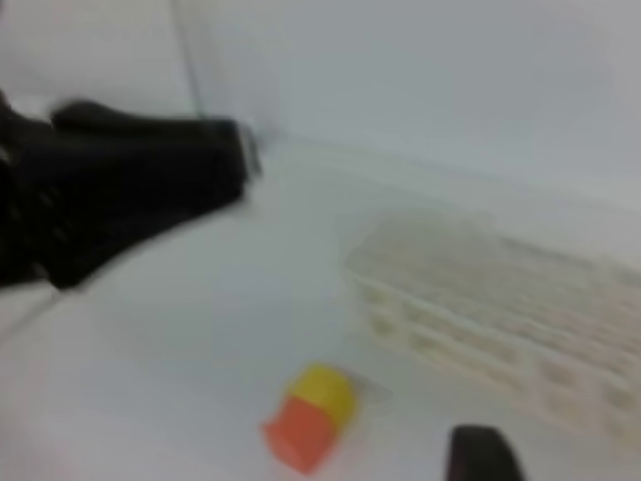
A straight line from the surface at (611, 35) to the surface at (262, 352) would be 37 cm long.
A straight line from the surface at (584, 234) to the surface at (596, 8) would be 19 cm long.
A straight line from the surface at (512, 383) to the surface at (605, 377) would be 7 cm long.
